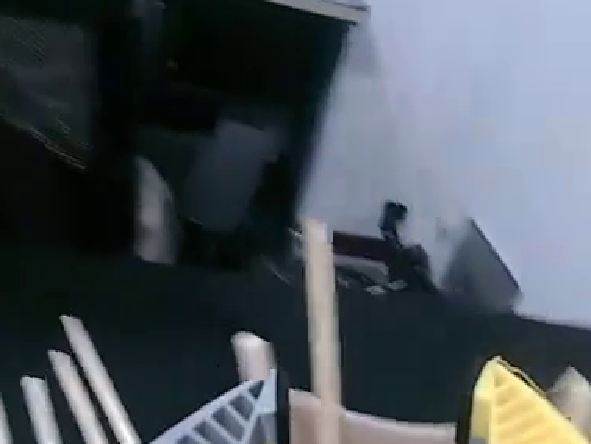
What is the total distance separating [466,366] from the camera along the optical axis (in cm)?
51.7

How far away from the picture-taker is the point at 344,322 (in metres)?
0.52

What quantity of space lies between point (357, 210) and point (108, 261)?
169.1 centimetres

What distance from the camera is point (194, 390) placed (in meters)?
0.41

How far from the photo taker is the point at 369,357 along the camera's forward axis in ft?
1.62

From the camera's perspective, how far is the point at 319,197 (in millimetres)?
2184

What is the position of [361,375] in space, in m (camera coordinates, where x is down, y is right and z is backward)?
(0.104, 0.045, -0.476)

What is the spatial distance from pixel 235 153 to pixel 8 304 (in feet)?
1.89

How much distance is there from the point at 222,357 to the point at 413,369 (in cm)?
14.2

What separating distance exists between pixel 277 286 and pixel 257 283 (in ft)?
0.05

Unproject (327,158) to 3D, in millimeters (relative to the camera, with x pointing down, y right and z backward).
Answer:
(-188, 96, -2124)

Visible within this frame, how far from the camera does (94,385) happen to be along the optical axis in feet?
1.27

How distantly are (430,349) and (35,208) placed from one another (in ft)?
1.07

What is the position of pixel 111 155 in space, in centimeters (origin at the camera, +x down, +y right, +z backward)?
(-5.1, -14.3, -56.7)

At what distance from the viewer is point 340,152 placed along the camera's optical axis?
2105mm

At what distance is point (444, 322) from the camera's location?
55.5cm

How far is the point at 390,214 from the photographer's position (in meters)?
2.08

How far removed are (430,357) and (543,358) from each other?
109 millimetres
